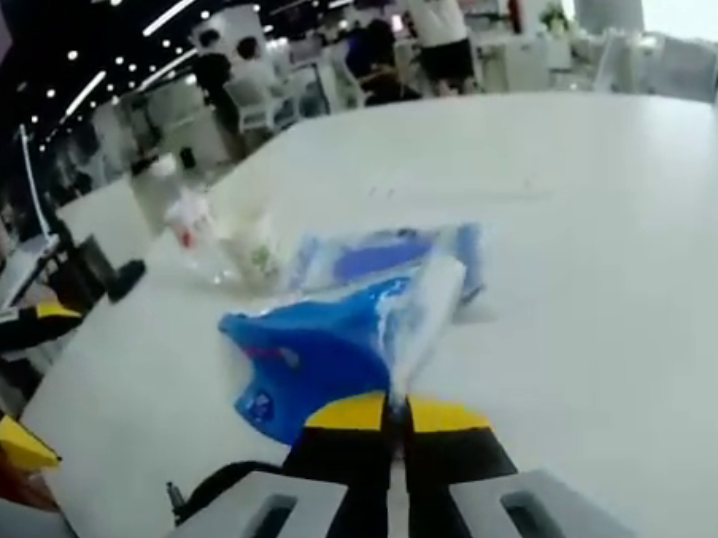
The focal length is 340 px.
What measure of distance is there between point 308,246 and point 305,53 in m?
3.39

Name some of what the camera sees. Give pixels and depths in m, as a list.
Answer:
- blue packet (329, 349): 0.134 m

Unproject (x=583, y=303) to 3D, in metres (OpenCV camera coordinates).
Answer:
(0.190, 0.033, 0.241)

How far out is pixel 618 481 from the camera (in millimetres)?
129

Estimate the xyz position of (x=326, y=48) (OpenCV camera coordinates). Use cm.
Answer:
(-38.8, -223.0, 289.6)

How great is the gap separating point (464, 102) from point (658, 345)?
0.81 meters

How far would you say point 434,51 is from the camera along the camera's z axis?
2097 mm

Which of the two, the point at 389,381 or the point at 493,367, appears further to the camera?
the point at 493,367

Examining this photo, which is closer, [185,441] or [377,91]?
[185,441]

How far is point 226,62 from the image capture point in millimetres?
2592

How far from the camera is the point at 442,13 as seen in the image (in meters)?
1.84

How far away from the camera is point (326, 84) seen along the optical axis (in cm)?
312.9

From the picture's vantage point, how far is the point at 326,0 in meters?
4.12

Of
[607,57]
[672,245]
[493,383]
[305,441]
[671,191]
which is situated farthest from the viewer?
[607,57]

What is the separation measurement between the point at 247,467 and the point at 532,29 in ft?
18.86

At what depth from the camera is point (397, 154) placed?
0.59 m

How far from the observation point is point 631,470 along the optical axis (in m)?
0.13

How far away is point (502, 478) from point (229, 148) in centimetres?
392.4
